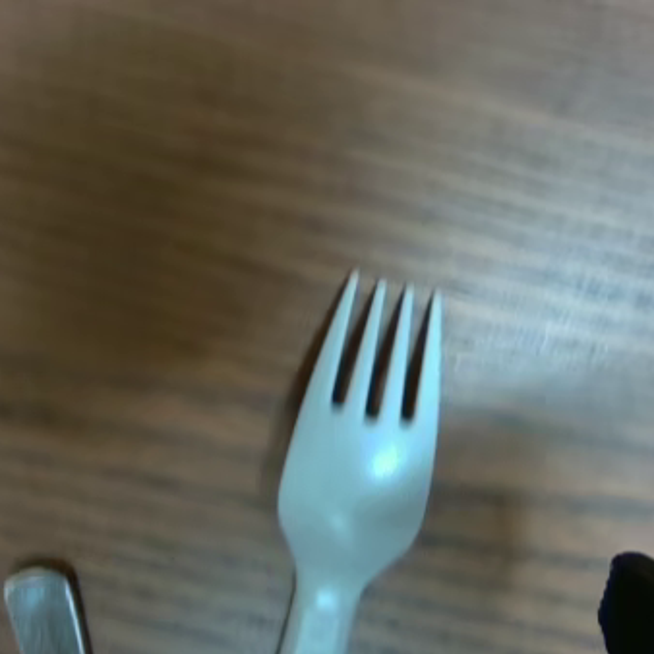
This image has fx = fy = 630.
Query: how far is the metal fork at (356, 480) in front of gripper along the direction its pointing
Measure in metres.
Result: About 0.020 metres.
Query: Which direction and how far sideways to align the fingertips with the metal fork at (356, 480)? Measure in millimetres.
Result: Right: 11 millimetres.
